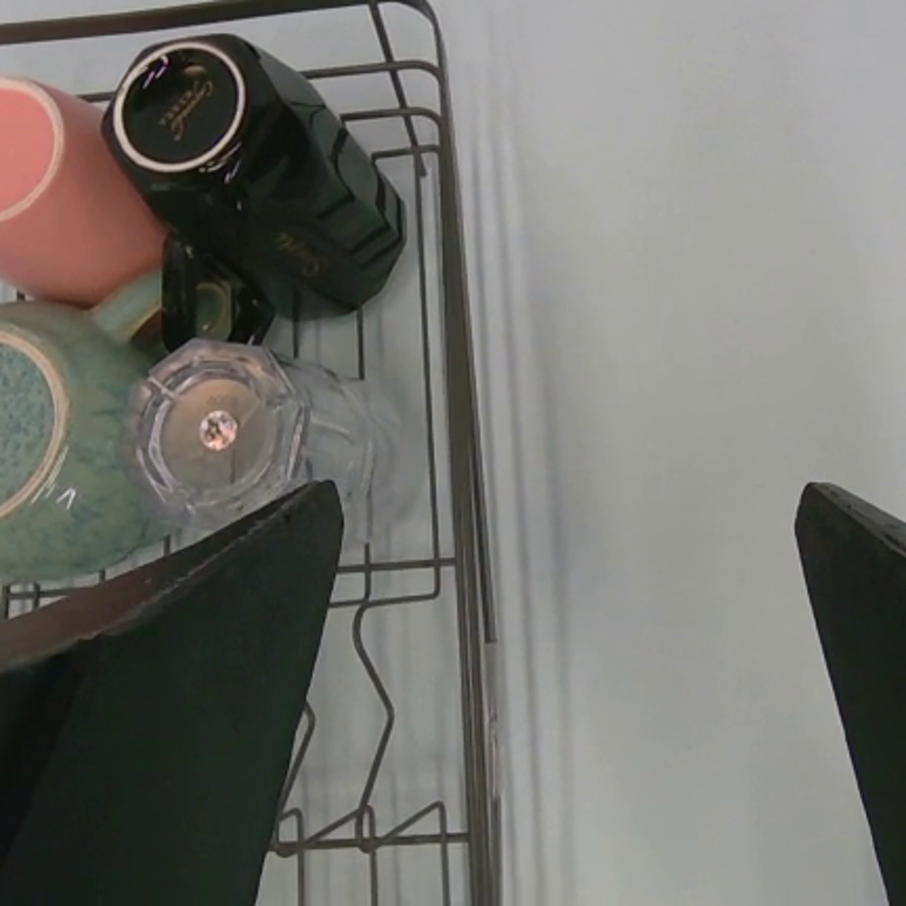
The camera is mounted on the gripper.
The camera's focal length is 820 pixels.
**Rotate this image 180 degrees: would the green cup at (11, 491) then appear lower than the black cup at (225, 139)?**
no

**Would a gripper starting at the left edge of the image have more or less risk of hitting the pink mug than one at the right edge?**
more

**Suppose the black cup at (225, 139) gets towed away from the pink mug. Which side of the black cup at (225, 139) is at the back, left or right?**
left

